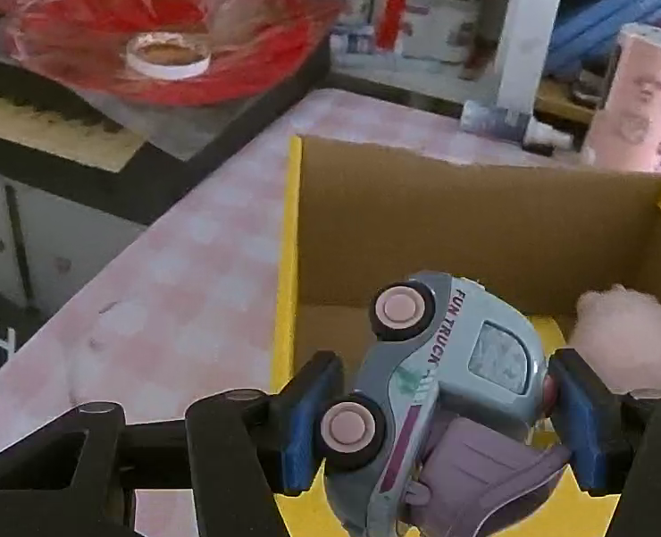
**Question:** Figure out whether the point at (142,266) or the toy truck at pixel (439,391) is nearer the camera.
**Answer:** That's the toy truck at pixel (439,391).

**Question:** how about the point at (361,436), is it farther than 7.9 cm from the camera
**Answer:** Yep.

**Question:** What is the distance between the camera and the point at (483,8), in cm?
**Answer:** 81.8 cm.

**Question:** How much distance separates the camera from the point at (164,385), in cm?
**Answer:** Around 36.2 cm.

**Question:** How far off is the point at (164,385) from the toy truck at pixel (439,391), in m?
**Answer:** That's roughly 0.265 m.

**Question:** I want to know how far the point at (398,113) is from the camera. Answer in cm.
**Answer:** About 69.2 cm.

